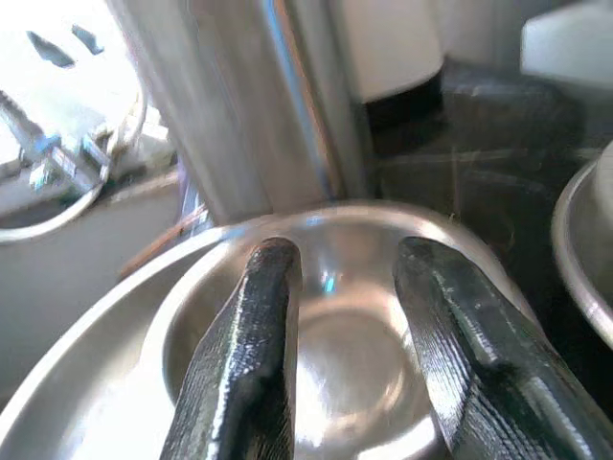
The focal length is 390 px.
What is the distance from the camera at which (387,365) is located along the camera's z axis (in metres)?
0.151

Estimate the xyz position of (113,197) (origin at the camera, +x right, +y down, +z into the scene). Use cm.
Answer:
(-22.3, -2.8, 44.1)

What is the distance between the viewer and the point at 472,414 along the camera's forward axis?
0.200 feet

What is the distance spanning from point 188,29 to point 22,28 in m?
0.336

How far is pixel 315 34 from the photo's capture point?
0.626 ft

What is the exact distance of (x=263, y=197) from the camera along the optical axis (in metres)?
0.231

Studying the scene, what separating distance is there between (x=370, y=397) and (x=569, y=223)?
9.9 cm

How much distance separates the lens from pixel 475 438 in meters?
0.061

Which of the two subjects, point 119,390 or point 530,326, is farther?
point 119,390

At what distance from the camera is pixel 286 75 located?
194mm

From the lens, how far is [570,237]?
0.139m

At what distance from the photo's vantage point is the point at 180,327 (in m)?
0.155

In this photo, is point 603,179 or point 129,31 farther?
point 129,31

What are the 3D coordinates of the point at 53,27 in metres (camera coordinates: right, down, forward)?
(-0.269, -0.206, 0.407)

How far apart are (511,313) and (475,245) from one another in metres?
0.089

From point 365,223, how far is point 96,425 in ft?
0.496

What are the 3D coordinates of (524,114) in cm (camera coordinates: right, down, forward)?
(17.5, -8.6, 30.7)

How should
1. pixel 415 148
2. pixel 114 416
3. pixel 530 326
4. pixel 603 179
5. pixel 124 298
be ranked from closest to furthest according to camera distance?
1. pixel 530 326
2. pixel 603 179
3. pixel 114 416
4. pixel 124 298
5. pixel 415 148

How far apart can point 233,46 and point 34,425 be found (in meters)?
0.190

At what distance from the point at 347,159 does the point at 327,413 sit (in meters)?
0.135

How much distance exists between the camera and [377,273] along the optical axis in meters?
0.171

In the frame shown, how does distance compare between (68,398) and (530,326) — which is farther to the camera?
(68,398)

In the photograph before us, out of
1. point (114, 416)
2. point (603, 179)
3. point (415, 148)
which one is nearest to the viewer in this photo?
point (603, 179)
